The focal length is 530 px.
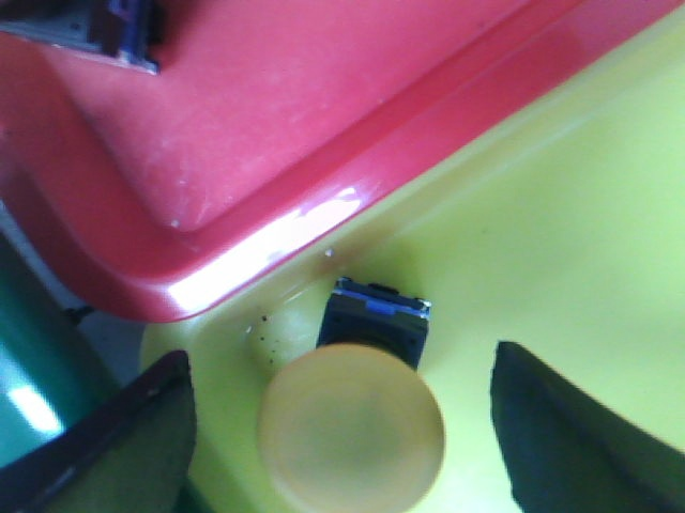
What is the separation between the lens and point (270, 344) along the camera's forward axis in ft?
0.602

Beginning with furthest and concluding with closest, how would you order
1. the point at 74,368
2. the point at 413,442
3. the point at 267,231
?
the point at 267,231
the point at 74,368
the point at 413,442

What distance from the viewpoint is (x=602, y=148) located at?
163mm

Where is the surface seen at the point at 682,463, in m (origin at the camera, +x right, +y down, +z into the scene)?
(0.046, 0.029, 0.071)

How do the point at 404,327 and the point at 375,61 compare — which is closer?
the point at 404,327

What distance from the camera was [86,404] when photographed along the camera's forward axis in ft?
0.405

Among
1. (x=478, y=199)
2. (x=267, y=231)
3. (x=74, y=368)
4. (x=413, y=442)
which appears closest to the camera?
(x=413, y=442)

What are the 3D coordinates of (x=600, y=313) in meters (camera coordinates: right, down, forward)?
(0.084, 0.022, 0.171)

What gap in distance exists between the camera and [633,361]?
0.563ft

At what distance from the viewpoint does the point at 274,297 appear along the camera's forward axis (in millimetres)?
176

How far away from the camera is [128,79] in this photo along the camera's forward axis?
175mm

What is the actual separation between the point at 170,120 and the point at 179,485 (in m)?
0.116

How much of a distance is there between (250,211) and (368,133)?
4.3cm

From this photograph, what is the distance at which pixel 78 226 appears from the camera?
153 millimetres

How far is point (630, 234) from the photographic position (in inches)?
6.54

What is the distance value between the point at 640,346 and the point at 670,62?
8.8 cm

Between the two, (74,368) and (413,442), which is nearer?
(413,442)

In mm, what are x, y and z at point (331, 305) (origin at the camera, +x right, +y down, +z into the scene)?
(-2, 17, 146)

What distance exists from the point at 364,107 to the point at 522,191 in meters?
0.057

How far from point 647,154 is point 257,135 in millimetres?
121

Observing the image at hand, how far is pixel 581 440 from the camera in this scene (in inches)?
3.07

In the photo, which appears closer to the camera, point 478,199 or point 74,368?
point 74,368

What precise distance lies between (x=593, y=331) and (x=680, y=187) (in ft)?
0.169
